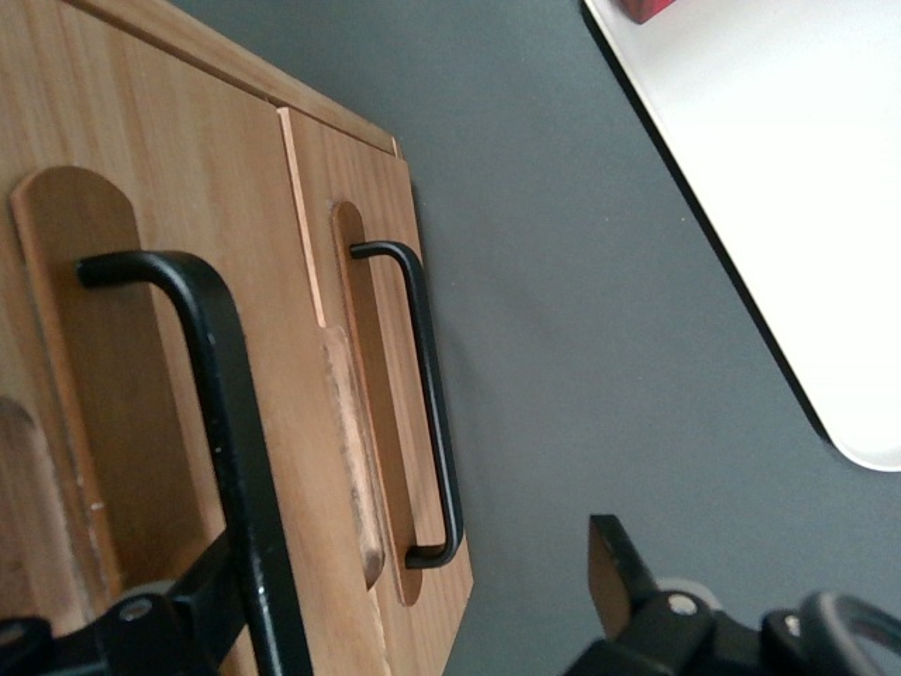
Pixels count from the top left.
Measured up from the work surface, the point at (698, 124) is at 0 mm.
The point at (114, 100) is 251 mm above the work surface.
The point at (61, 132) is 270 mm above the work surface.
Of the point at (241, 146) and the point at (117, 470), the point at (117, 470) is higher.
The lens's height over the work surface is 378 mm.
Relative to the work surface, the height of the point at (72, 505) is 292 mm.
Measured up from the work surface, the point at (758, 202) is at 0 mm.
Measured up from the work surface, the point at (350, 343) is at 145 mm.
